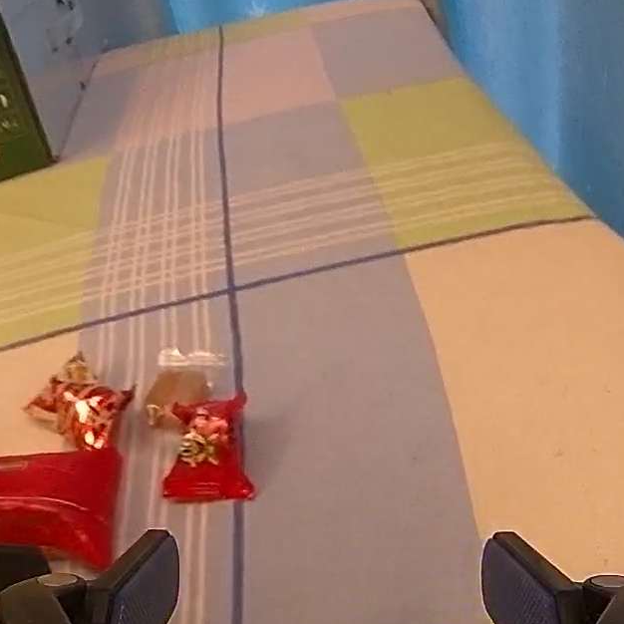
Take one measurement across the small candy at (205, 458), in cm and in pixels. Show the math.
Actual size ≈ 3.3 cm
Edges: (200, 402), (209, 501)
Size in pixels = √((209 − 200)² + (501 − 402)²) = 99 px
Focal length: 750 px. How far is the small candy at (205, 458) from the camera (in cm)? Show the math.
Distance from the camera = focal length × actual size ÷ size in pixels = 750 × 3.3 ÷ 99 = 25.0 cm
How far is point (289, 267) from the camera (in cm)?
33.1
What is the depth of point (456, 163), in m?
0.369
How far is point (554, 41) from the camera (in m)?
0.690
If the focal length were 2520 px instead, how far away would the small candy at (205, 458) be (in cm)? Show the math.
Distance from the camera = focal length × actual size ÷ size in pixels = 2520 × 3.3 ÷ 99 = 84.0 cm
